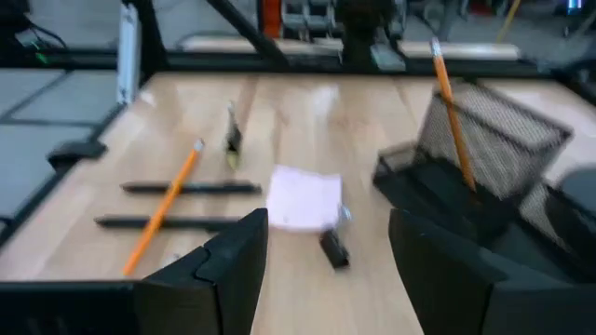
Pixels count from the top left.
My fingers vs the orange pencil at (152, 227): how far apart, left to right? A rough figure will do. 14 cm to the left
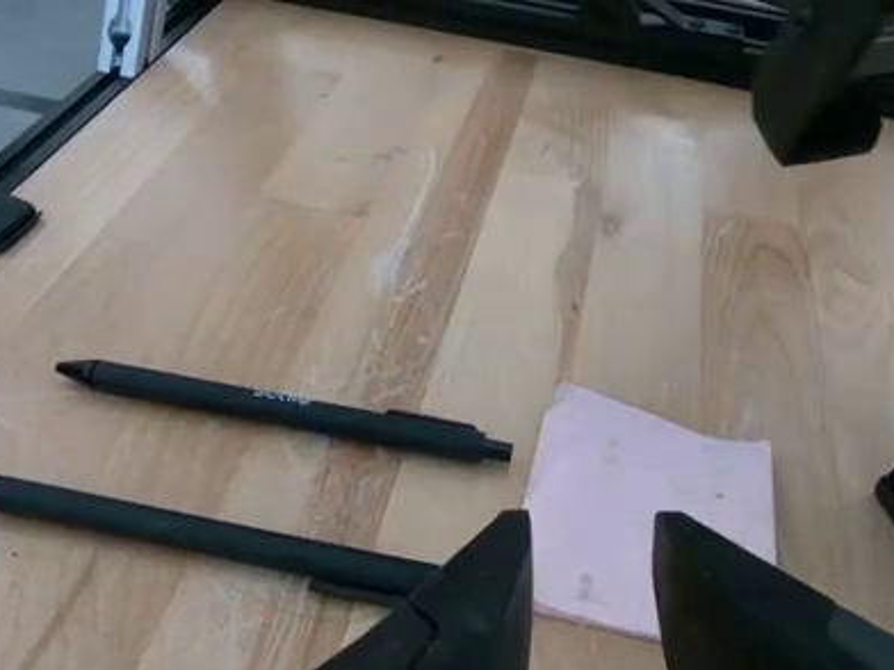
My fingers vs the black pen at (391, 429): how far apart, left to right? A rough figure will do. 5 cm to the left
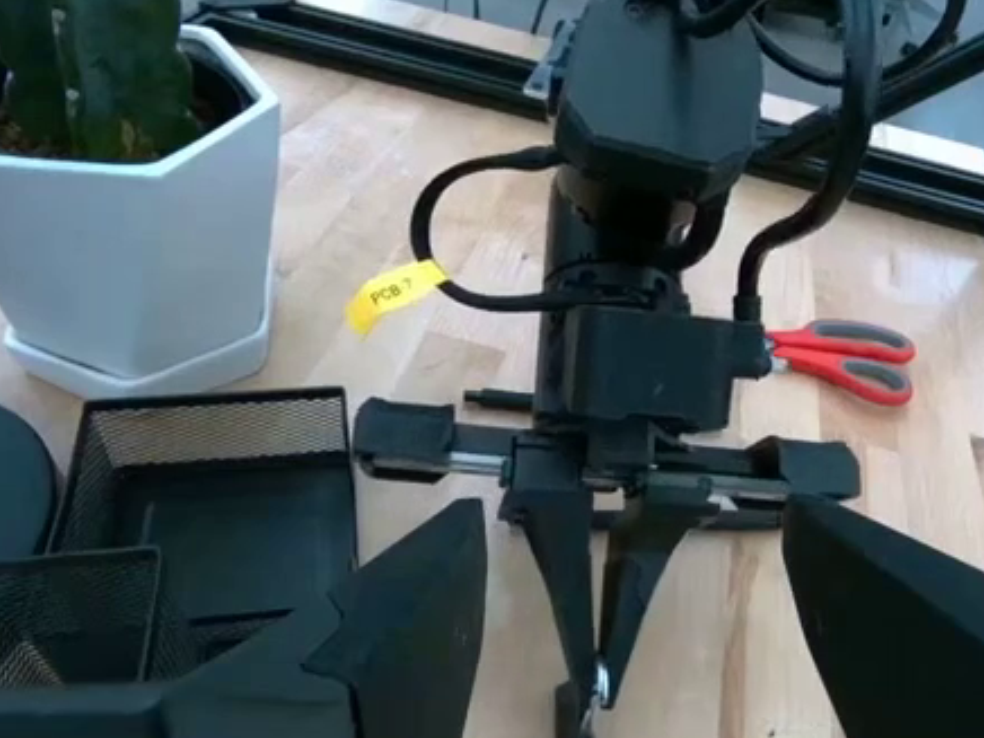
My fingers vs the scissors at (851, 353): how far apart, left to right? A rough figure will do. 17 cm to the right
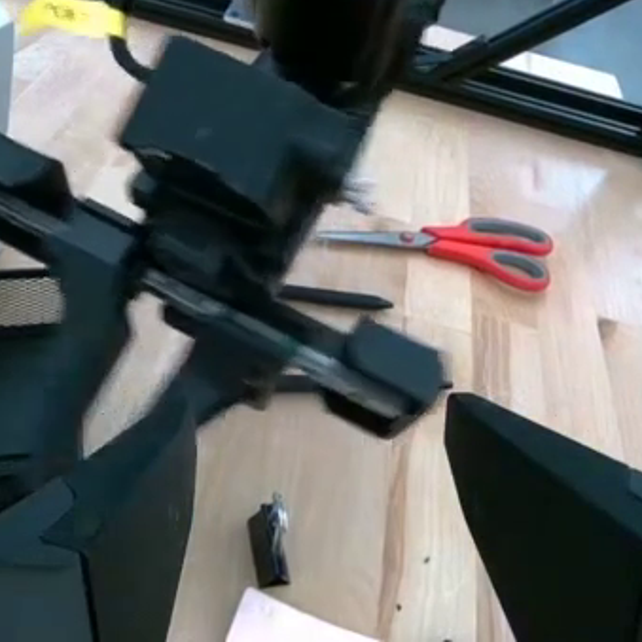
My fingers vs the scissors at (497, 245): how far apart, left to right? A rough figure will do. 16 cm to the right
